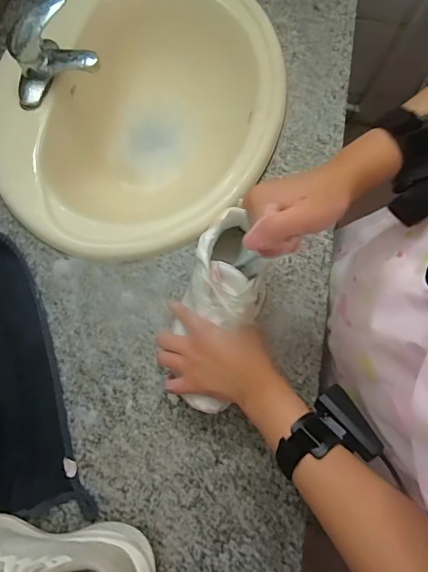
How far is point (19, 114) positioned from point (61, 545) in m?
0.567

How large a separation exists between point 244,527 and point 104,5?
0.805 m

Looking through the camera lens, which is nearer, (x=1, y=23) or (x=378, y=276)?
(x=378, y=276)

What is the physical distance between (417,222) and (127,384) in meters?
0.384

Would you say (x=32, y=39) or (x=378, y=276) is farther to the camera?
(x=32, y=39)

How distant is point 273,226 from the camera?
34.6 centimetres

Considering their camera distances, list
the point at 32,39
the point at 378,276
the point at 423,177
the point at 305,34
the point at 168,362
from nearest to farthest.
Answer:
the point at 423,177
the point at 378,276
the point at 168,362
the point at 32,39
the point at 305,34

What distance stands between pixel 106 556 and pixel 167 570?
9.1 centimetres

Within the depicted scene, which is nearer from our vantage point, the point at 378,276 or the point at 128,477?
the point at 378,276

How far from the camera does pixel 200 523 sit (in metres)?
0.539

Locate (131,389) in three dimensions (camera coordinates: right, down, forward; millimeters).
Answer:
(-106, 128, 569)

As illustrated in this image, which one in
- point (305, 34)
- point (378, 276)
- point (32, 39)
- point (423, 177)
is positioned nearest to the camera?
point (423, 177)

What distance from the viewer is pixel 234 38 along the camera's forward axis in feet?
2.252

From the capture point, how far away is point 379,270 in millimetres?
429

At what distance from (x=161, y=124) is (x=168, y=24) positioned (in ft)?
0.555

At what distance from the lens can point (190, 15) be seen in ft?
2.285

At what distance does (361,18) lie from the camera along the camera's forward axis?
3.447 feet

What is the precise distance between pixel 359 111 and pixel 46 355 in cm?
119.8

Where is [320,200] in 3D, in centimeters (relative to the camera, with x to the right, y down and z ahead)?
(8.4, -6.9, 34.7)

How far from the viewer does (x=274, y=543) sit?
0.534m

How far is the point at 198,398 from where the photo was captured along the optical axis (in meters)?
0.510

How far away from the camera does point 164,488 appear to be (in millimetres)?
545

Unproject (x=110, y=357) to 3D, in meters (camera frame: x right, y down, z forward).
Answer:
(-0.136, 0.090, 0.577)
